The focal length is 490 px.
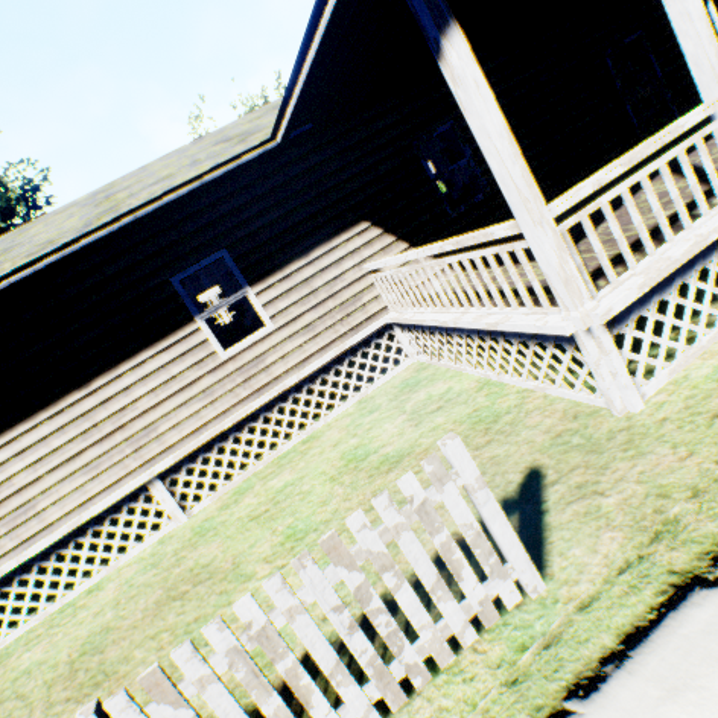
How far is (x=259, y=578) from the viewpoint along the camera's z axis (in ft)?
18.3

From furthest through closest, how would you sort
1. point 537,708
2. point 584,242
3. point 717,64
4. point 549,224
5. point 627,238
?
1. point 584,242
2. point 627,238
3. point 717,64
4. point 549,224
5. point 537,708

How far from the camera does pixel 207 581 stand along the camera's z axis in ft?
20.2

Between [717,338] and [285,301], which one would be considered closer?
[717,338]

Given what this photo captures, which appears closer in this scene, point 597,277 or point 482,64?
point 597,277

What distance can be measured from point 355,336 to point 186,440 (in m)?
3.36

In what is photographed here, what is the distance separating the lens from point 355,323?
8881 millimetres

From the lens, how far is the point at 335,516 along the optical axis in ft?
19.3

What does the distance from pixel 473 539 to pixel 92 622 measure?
6.17m

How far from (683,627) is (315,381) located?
22.2 ft

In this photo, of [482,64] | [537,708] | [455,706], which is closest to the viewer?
[537,708]

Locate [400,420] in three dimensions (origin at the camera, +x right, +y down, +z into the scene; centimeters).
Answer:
(62, 89, 729)

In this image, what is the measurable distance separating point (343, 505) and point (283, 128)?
4.99 metres

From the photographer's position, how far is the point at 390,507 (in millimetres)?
3086

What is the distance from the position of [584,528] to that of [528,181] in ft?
9.14

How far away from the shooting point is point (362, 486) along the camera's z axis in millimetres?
6166

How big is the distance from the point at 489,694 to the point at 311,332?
20.9 ft

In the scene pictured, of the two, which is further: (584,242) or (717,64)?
(584,242)

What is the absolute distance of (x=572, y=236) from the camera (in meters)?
7.22

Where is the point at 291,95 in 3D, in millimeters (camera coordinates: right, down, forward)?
(-790, -3079, 5460)

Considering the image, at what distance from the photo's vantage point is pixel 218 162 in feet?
22.6

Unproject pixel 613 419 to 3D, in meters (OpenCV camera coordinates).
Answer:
(2.42, 0.56, 4.67)

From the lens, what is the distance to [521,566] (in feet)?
11.2
